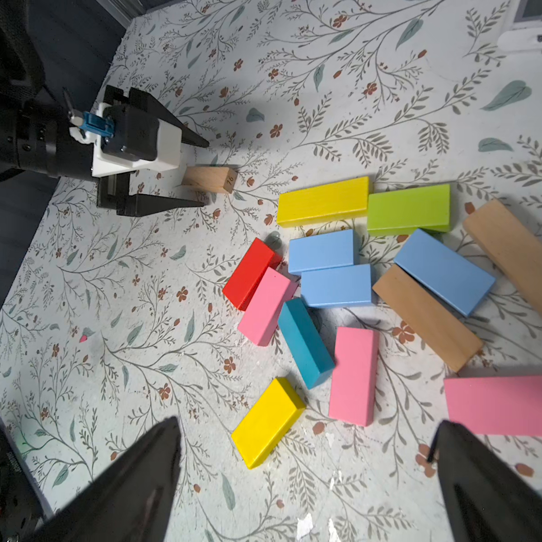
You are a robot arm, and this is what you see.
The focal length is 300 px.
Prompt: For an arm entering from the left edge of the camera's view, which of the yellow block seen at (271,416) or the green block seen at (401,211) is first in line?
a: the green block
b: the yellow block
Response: b

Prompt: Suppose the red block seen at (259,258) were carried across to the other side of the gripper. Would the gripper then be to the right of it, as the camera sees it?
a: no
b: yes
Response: a

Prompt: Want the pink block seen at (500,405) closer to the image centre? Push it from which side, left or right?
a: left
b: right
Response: b

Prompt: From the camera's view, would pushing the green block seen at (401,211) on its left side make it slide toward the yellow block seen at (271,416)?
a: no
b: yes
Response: a

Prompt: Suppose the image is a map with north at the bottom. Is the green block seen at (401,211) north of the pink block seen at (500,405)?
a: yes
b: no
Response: b

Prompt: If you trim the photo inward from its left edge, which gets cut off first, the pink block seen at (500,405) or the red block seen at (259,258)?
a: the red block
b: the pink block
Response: a

